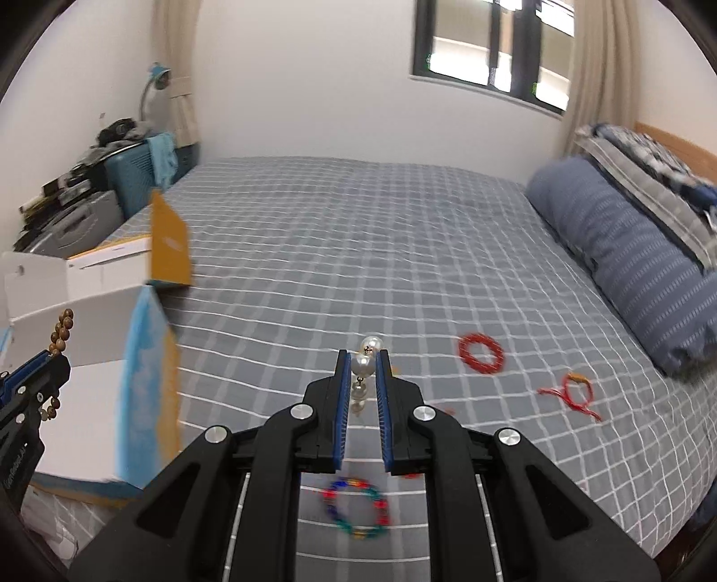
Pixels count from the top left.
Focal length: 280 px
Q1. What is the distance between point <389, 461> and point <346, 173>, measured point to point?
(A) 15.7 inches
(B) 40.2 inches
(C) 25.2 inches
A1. B

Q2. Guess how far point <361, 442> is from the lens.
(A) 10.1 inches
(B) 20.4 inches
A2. A

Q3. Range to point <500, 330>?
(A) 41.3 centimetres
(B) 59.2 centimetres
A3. A

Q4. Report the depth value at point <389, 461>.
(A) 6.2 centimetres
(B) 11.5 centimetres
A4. A

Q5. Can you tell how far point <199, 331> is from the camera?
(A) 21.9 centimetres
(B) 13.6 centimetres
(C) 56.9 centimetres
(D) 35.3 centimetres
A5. D

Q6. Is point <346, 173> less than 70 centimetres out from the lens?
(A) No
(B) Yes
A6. A

